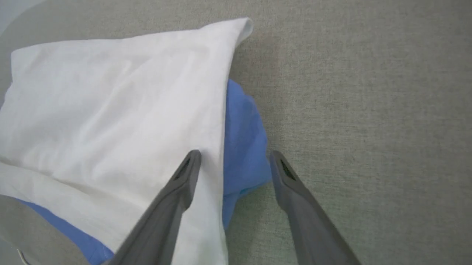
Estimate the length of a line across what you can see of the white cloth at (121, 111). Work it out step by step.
Actual span ≈ 19.4 cm
Edges: (107, 246), (129, 38)
Span in the image = sqrt((129 - 107)^2 + (246 - 38)^2) = 209 px
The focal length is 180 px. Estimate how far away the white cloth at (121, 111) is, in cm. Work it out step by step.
Distance = focal length * actual span / span in the image = 180 * 19.4 / 209 = 16.7 cm
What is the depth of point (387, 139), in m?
0.119
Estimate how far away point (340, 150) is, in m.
0.125
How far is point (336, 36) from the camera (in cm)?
14.9
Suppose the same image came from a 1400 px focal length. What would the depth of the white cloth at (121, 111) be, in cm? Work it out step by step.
Distance = focal length * actual span / span in the image = 1400 * 19.4 / 209 = 130.0 cm
